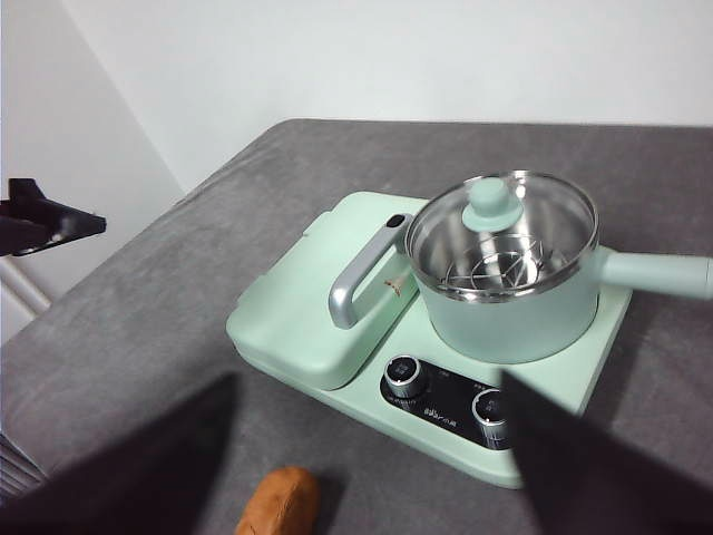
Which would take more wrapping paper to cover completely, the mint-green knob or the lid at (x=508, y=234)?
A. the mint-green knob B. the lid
B.
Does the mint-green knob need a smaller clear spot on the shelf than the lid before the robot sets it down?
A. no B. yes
B.
